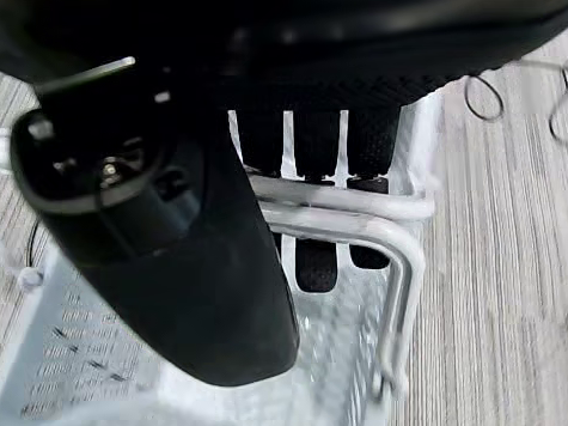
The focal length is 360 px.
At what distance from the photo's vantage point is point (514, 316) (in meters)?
0.629

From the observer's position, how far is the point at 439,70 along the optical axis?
61 mm

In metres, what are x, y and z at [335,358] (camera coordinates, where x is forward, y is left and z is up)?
(0.471, -0.068, -0.191)

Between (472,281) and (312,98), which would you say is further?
(472,281)

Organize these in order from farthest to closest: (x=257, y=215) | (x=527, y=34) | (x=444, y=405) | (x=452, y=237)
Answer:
1. (x=452, y=237)
2. (x=444, y=405)
3. (x=257, y=215)
4. (x=527, y=34)

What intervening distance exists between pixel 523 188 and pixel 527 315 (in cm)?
26.2

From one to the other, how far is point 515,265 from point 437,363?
0.817 feet

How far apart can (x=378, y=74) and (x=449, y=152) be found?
30.44 inches

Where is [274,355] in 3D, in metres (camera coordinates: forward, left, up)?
(0.093, 0.002, -0.037)

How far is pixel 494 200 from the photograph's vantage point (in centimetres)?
71.9

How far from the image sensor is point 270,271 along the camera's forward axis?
8.1 centimetres

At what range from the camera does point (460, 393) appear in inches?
22.55

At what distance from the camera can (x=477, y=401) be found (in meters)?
0.571

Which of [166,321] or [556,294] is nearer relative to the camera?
[166,321]

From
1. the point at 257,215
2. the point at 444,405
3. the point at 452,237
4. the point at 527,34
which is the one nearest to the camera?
the point at 527,34

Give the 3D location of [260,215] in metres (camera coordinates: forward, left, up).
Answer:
(0.077, 0.005, -0.001)

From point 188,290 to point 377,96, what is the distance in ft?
0.170

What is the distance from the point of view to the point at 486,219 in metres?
0.699

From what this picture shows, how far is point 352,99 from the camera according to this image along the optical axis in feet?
0.234

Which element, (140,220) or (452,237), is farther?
(452,237)

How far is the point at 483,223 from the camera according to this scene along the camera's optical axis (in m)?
0.695
